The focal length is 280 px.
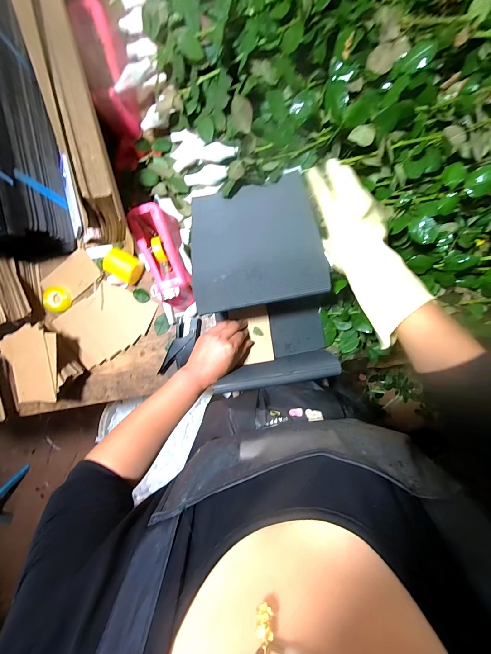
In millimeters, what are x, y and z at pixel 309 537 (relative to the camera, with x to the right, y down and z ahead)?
(46, 151, 201)

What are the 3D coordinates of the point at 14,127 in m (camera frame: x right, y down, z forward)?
(-0.427, -0.369, 0.515)

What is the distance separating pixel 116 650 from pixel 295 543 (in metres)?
0.126

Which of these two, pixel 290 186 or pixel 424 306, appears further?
pixel 290 186

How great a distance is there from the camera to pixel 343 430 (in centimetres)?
26.1

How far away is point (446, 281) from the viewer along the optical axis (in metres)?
0.529

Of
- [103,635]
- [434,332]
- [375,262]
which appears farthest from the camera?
[375,262]

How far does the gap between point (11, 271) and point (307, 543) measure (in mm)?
718

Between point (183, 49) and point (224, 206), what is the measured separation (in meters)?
0.293

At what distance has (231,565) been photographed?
19.7 cm

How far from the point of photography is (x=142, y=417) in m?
0.426

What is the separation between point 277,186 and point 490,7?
1.409 ft

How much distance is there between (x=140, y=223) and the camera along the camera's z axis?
1.751 feet

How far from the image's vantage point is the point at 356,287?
0.414 m

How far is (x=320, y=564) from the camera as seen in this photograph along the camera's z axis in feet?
0.601

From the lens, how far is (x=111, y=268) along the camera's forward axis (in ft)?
1.982

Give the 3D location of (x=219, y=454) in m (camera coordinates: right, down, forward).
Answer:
(-0.025, 0.123, 0.269)

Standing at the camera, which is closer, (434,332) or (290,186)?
(434,332)

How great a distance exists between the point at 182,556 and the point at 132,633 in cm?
4.6

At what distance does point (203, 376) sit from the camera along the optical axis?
0.483m

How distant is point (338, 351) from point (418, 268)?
0.707 ft

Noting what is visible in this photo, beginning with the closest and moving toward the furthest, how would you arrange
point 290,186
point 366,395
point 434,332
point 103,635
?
point 103,635 → point 434,332 → point 290,186 → point 366,395

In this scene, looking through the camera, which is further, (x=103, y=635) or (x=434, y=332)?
(x=434, y=332)
